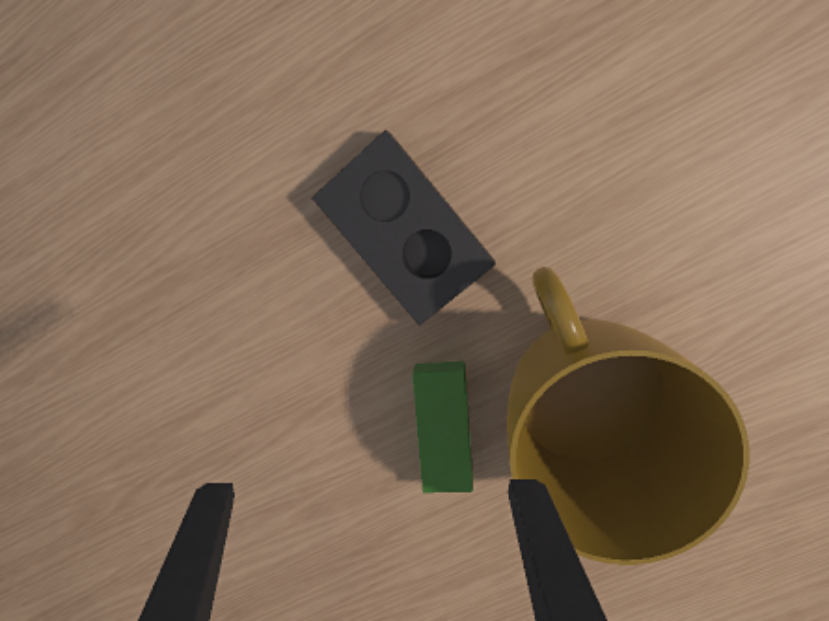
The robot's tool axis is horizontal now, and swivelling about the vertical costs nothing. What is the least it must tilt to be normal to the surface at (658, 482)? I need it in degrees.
4

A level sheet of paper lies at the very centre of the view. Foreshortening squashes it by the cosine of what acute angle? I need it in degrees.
12

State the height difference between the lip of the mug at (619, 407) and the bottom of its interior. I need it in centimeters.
8

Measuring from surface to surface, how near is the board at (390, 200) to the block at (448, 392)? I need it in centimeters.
2

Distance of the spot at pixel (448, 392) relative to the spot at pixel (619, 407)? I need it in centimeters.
9

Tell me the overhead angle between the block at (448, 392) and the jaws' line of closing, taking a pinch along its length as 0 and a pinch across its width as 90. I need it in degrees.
85

